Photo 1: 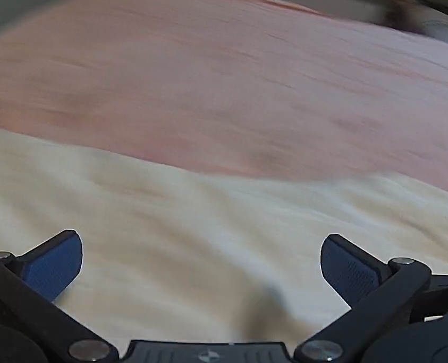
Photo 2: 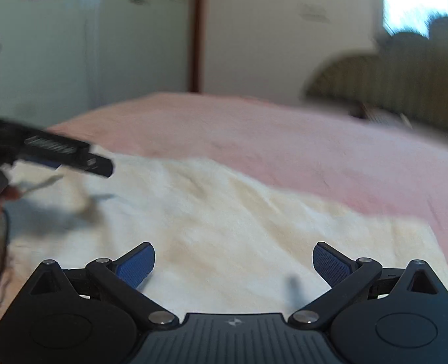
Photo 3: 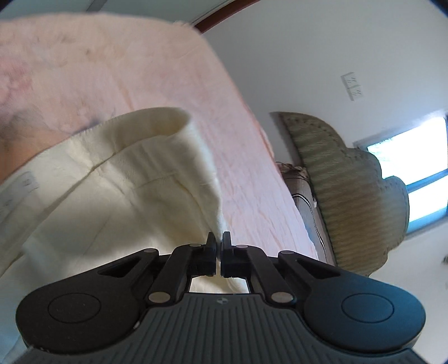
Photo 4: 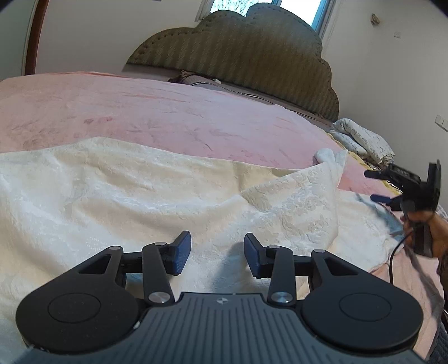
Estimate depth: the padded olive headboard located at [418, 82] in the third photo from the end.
Approximately 101.0 centimetres.
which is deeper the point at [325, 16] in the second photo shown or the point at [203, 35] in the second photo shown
The point at [203, 35] in the second photo shown, I'd say.
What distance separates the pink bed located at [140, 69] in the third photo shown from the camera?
Its depth is about 23.1 centimetres.
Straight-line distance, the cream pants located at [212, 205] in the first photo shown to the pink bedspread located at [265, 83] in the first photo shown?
My estimate is 21.7 centimetres.
